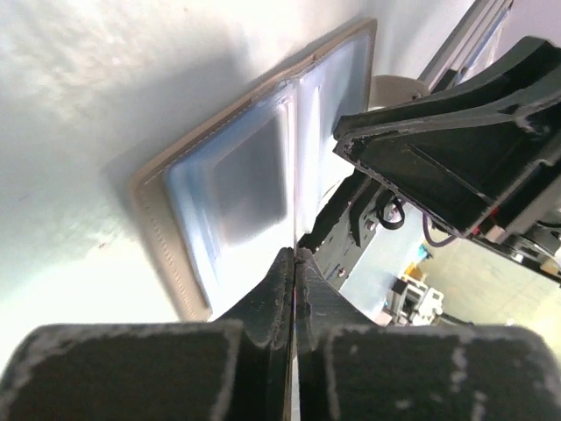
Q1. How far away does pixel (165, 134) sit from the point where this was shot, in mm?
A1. 126 millimetres

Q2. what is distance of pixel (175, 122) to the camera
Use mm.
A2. 127 millimetres

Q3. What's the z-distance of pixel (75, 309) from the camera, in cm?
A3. 12.9 centimetres

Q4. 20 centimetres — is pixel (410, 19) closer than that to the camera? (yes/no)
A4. No

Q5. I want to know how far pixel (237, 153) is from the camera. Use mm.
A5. 150 millimetres

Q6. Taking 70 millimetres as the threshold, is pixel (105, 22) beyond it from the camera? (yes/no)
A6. Yes

